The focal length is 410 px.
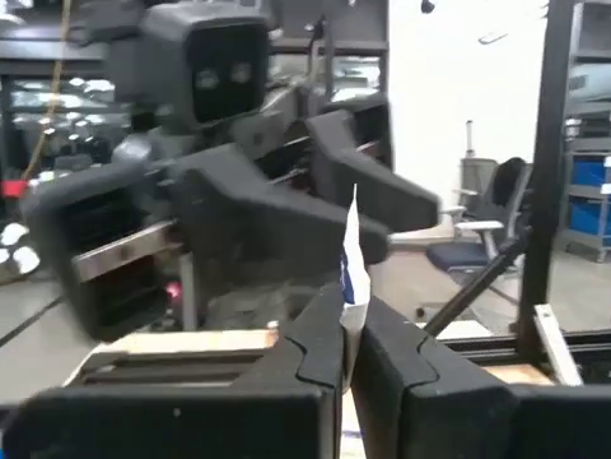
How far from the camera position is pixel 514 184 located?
8.075 ft

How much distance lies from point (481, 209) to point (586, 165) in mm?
2366

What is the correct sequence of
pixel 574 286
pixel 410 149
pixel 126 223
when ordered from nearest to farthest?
pixel 126 223 < pixel 574 286 < pixel 410 149

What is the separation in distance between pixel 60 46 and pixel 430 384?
17.586ft

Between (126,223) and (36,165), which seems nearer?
(126,223)

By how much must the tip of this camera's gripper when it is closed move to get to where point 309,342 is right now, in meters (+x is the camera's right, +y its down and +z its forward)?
(-0.010, -0.001, -0.038)

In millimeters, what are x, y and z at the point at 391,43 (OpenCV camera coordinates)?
(911, -1967, 4377)

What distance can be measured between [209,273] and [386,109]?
0.138 meters

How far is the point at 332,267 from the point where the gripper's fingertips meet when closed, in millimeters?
35

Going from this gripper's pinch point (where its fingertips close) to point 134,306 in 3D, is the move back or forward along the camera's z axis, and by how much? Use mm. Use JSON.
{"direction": "forward", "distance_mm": 57}

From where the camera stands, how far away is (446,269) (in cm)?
278.8

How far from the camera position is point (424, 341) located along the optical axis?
72 millimetres

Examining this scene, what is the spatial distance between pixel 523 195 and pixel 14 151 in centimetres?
485.7

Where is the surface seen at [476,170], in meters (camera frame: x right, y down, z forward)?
(1.781, -0.616, 4.282)

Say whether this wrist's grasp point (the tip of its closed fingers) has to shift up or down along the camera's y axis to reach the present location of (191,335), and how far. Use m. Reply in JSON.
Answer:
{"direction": "down", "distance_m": 0.186}

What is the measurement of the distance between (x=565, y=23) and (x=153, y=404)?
754 mm

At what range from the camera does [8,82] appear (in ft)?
14.132

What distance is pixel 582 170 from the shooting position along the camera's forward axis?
14.269ft

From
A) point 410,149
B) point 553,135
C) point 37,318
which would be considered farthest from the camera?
point 410,149

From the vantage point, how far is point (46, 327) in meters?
2.885

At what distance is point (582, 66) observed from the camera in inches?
178.42

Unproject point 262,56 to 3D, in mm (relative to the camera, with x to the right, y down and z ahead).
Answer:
(-21, -83, 199)

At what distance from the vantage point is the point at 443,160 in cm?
440.3

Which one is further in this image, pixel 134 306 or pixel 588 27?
pixel 588 27

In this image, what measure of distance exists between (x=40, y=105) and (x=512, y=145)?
195.12 inches

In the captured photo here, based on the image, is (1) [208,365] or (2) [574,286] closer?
(1) [208,365]

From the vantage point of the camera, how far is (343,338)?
78mm
